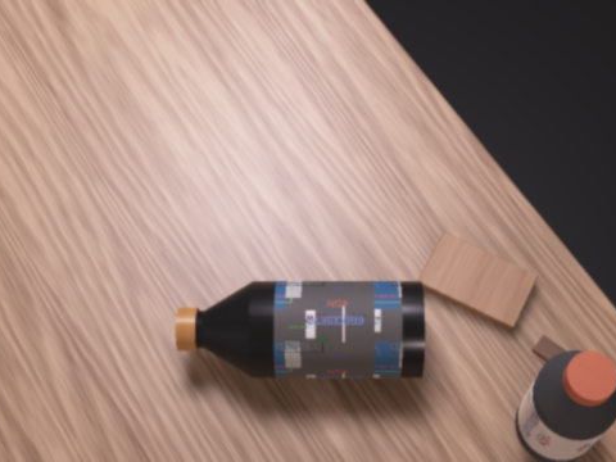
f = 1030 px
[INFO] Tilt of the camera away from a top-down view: 25 degrees
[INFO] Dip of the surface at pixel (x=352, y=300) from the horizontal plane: 16 degrees
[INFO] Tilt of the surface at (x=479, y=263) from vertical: 90 degrees
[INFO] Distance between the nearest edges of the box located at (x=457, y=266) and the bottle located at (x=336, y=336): 1.6 cm
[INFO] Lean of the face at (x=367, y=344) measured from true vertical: 53 degrees
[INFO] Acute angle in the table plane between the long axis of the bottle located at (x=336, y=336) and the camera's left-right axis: 1 degree
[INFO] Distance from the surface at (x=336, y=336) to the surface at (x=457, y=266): 12.5 cm
